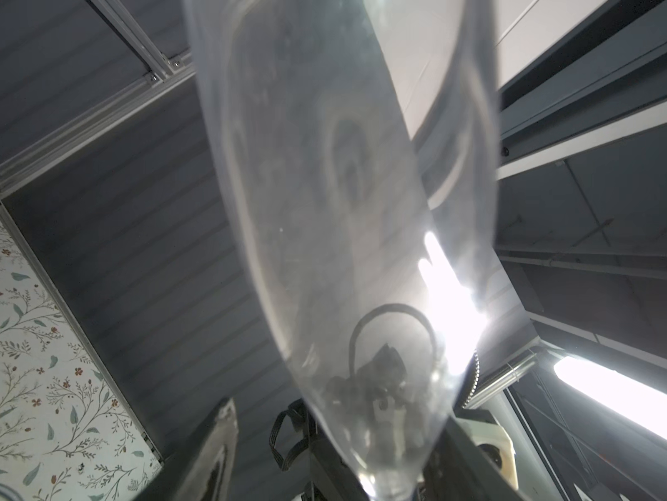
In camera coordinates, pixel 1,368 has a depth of 0.442 m.
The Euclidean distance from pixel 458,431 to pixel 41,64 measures 0.775 m.
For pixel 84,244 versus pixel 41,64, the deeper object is pixel 84,244.
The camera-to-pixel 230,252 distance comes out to 0.682 m.
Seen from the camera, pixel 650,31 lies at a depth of 1.485 m.
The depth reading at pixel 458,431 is 0.074 m.
